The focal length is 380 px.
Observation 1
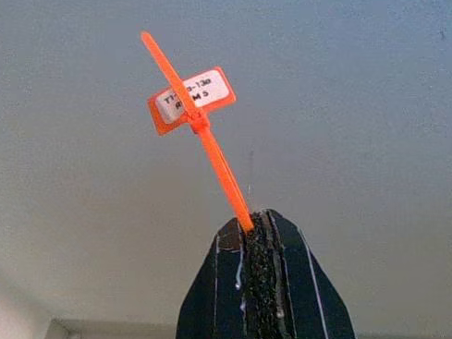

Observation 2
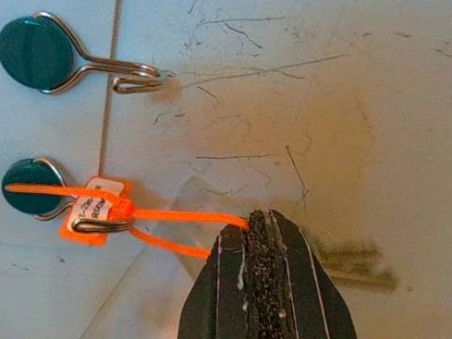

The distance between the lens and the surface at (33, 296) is 13 centimeters.
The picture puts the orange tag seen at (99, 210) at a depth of 12 centimeters.
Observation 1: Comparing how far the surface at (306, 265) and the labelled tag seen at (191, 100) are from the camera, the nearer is the surface at (306, 265).
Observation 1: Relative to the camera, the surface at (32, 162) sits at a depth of 42 centimeters.
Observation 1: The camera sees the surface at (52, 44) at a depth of 30 centimeters.
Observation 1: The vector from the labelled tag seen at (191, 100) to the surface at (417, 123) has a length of 26 centimeters.
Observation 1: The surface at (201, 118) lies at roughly 12 centimeters from the camera.
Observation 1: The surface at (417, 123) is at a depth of 31 centimeters.
